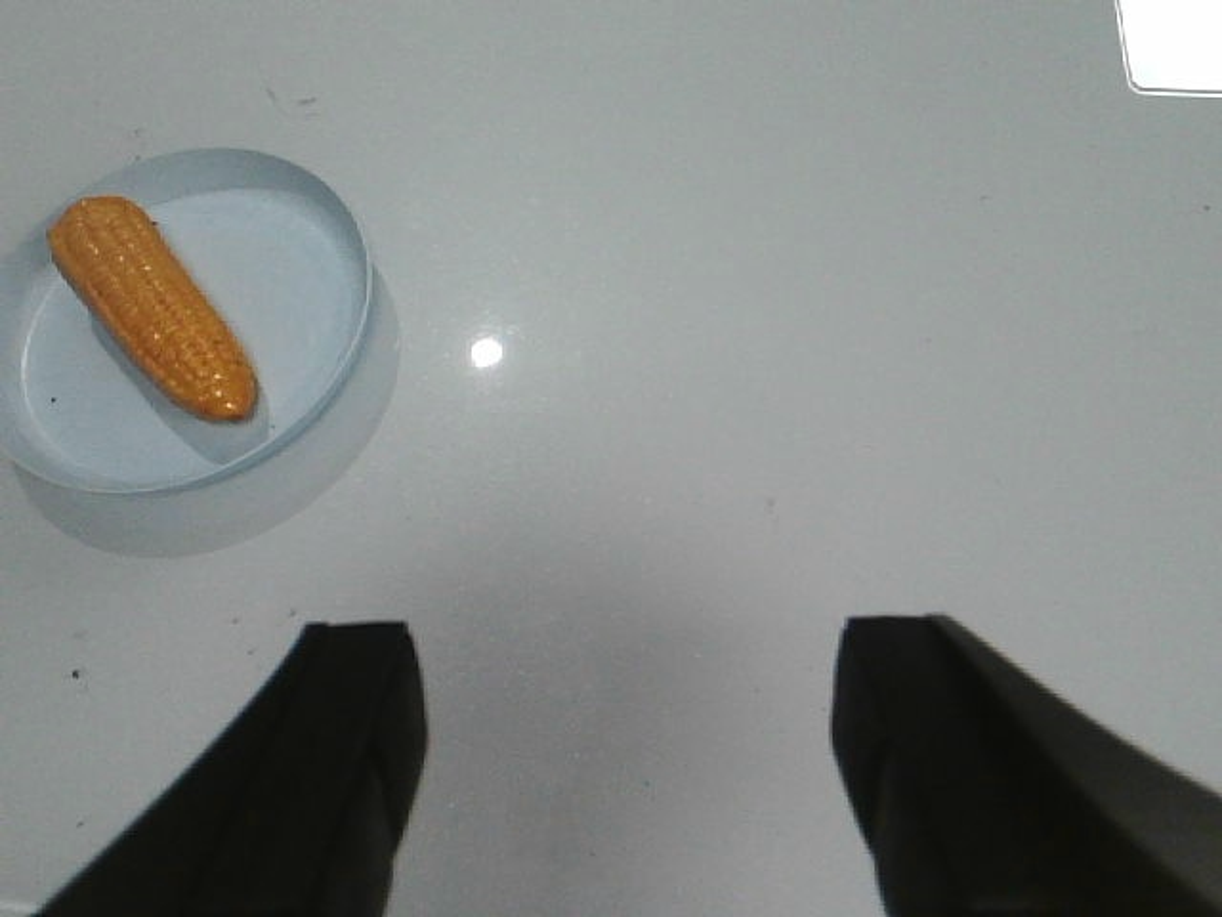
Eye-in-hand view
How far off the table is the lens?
370 millimeters
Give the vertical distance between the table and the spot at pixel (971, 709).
272 millimeters
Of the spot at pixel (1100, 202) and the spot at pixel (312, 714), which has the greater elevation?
the spot at pixel (312, 714)
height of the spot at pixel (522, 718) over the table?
0 millimeters
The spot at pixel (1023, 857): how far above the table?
284 millimeters
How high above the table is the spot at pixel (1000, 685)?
274 millimeters
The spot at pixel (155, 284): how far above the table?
38 millimeters
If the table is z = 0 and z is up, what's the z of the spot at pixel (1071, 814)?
285 millimeters
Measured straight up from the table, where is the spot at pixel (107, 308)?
37 millimeters
